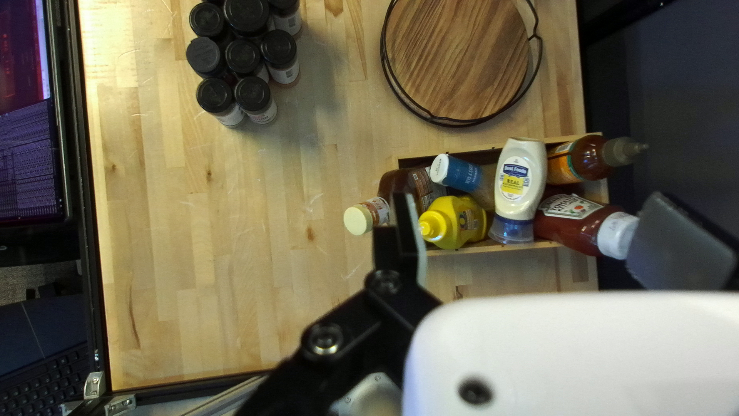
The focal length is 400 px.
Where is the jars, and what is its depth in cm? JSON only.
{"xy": [286, 72], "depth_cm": 54.4}
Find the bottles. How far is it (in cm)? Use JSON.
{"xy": [519, 181], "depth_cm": 51.4}
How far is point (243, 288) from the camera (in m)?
0.608
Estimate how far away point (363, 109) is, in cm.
62.7
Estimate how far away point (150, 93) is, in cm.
59.4
